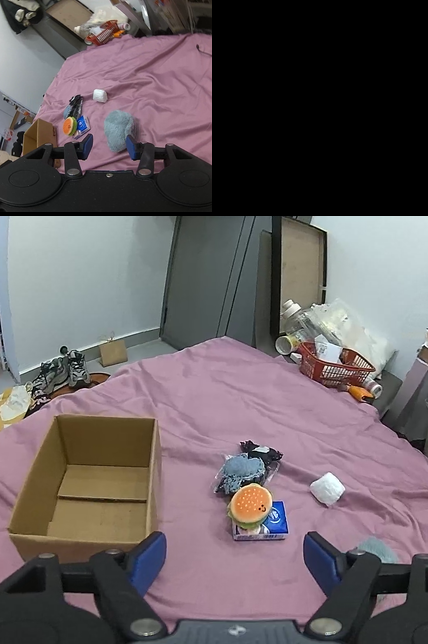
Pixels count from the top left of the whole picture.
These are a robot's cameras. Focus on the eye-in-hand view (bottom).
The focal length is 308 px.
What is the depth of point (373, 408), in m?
0.745
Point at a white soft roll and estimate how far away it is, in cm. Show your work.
Pixel: (328, 488)
Opposite edges: (315, 499), (339, 479)
Apparent span = √((339 − 315)² + (499 − 479)²) = 31 px
Actual span ≈ 4.7 cm
Depth = focal length × actual span / apparent span = 308 × 4.7 / 31 = 46.7 cm
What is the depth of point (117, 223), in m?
1.016
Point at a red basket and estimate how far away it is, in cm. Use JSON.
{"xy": [333, 368], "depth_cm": 74.1}
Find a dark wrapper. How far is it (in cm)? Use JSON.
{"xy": [263, 452], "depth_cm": 46.2}
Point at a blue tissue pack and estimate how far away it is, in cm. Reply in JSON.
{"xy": [272, 521], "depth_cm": 39.4}
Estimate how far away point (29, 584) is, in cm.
7.2
